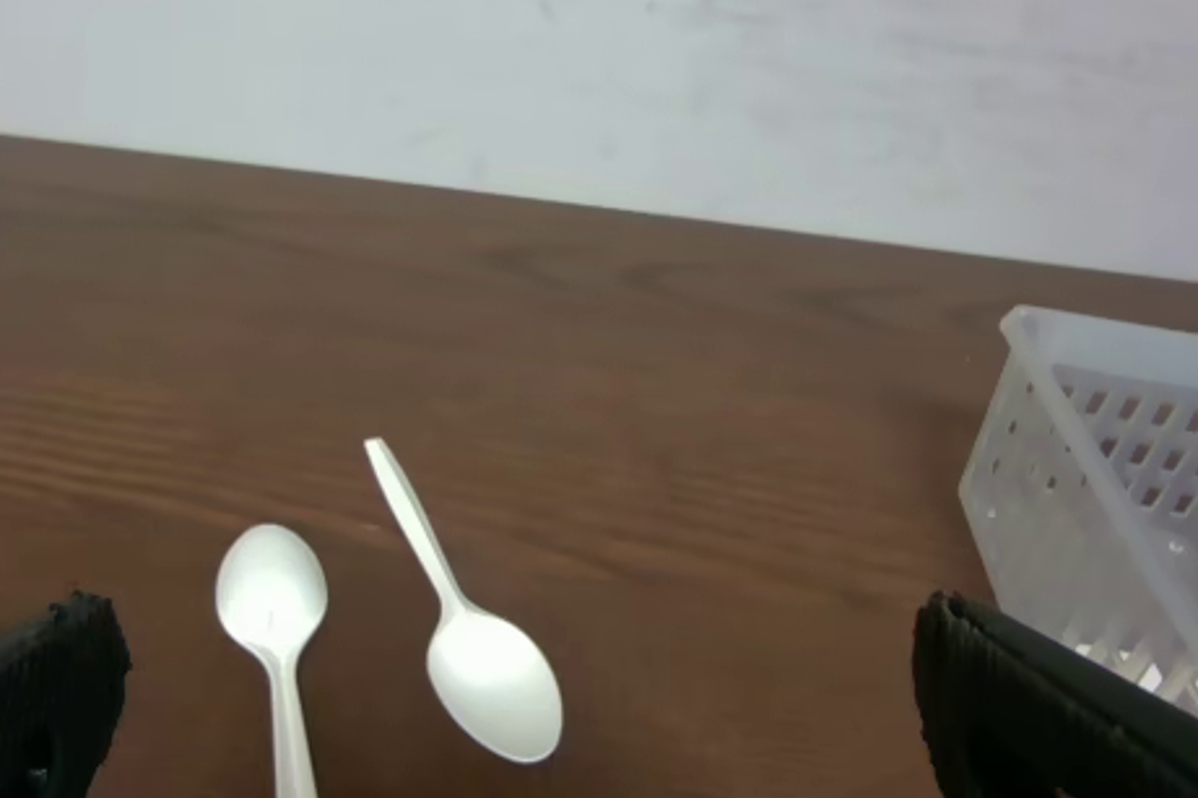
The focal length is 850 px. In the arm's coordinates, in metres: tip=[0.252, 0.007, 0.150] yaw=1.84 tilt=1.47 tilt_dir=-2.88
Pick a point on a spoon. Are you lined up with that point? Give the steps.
Spoon: pixel (489, 669)
Where the gripper would land if lowered straight down: below the image
Gap right in the image ~ 0.012 m
Gap up in the image ~ 0.110 m
Image right, in the arm's axes = (cos(yaw), sin(yaw)) = (cos(1.84), sin(1.84)) = (-0.266, 0.964)
Image up, in the arm's axes = (-sin(yaw), cos(yaw)) = (-0.964, -0.266)
Move = gap right * image right + gap up * image up = 0.012 * (-0.266, 0.964) + 0.110 * (-0.964, -0.266) = (-0.109, -0.018) m
New position = tip + move = (0.252, 0.007) + (-0.109, -0.018) = (0.143, -0.011) m
Length of the move = sqrt((-0.109)**2 + (-0.018)**2) = 0.110 m
Lined up (within 0.02 m)? 0.110 >= 0.02, so no
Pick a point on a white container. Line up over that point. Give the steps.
White container: pixel (1147, 435)
Where the gripper would land if lowered straight down: below the image
Gap right in the image ~ 0.281 m
Gap up in the image ~ 0.213 m
Image right, in the arm's axes = (cos(yaw), sin(yaw)) = (cos(1.84), sin(1.84)) = (-0.266, 0.964)
Image up, in the arm's axes = (-sin(yaw), cos(yaw)) = (-0.964, -0.266)
Move = gap right * image right + gap up * image up = 0.281 * (-0.266, 0.964) + 0.213 * (-0.964, -0.266) = (-0.280, 0.214) m
New position = tip + move = (0.252, 0.007) + (-0.280, 0.214) = (-0.028, 0.221) m
Length of the move = sqrt((-0.280)**2 + 0.214**2) = 0.352 m
Lined up to begin with (within 0.02 m)? 0.352 >= 0.02, so no
